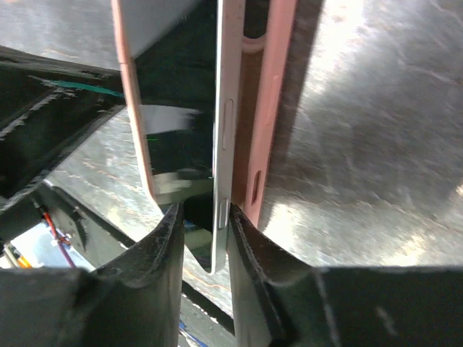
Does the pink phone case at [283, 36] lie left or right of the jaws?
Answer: right
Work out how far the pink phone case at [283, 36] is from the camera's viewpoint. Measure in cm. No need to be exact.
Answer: 10
